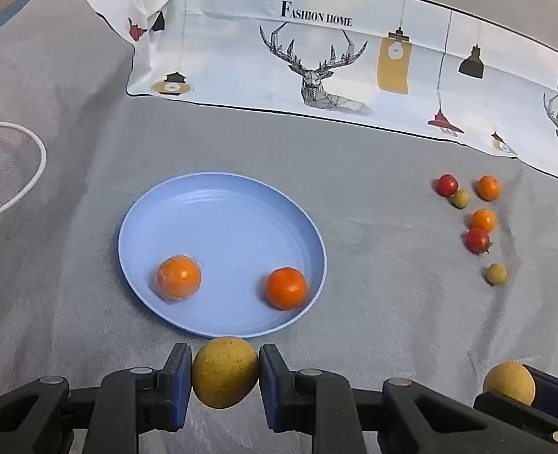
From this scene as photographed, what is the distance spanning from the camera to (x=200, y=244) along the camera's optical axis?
39.5 centimetres

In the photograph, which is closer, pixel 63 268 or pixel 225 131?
pixel 63 268

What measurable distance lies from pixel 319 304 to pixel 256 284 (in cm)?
6.5

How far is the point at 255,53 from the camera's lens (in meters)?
0.68

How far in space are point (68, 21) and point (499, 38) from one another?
0.74 m

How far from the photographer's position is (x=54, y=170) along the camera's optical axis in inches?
12.73

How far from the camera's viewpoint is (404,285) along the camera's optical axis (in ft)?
1.40

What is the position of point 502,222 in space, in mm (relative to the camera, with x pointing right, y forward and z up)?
(333, 543, 12)

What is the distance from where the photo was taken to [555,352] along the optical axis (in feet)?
1.31

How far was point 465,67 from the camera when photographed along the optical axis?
0.70m

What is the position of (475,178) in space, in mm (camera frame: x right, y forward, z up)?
(316, 599, 80)

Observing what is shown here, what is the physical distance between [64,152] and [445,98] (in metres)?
0.68

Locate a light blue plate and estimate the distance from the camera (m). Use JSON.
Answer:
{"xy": [218, 211], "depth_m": 0.426}

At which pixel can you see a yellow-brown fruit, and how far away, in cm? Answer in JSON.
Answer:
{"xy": [224, 372], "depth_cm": 12.5}

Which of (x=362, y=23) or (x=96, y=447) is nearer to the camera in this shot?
(x=96, y=447)

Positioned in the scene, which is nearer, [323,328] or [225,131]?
[323,328]

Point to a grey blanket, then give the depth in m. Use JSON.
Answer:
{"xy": [64, 228], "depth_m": 0.359}

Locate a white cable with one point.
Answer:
(44, 158)

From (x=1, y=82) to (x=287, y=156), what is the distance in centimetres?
35.7

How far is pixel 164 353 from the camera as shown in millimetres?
313

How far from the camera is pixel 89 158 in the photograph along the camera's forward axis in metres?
0.42
